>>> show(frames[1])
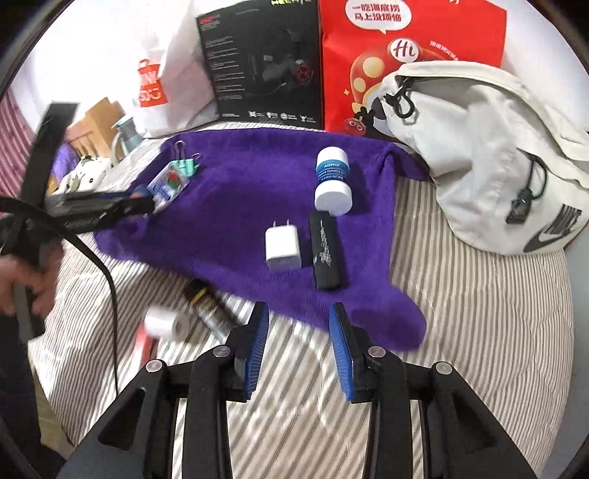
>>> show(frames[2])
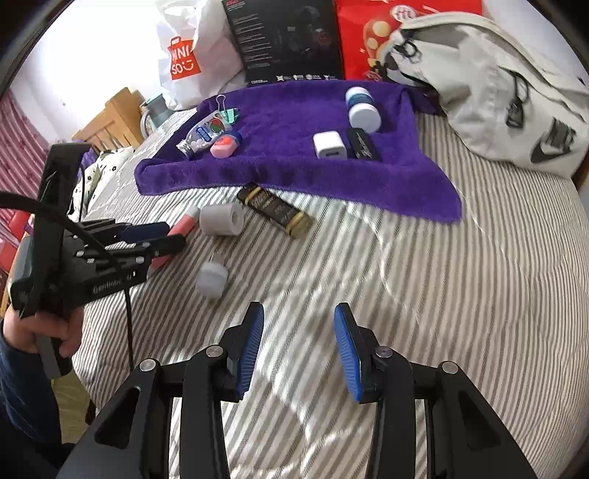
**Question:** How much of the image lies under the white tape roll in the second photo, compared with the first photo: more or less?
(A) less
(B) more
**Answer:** B

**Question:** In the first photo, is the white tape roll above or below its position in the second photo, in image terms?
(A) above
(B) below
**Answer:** B

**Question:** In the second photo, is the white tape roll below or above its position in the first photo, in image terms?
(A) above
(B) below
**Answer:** A

